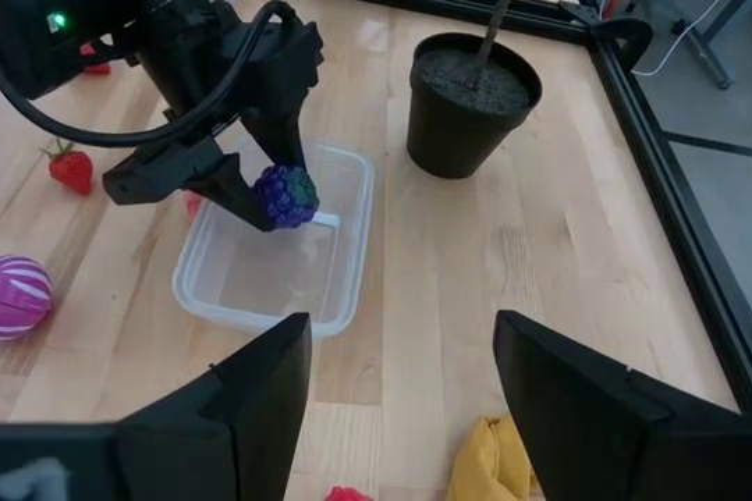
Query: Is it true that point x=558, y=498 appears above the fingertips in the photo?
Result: no
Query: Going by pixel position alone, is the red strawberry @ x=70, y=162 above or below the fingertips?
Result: above
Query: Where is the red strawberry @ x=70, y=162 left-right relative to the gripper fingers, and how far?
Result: left 241 mm
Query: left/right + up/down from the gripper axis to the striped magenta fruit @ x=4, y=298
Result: left 228 mm, then down 67 mm
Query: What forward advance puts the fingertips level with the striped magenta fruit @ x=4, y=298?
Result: about 150 mm
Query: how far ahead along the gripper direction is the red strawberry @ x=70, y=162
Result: about 263 mm
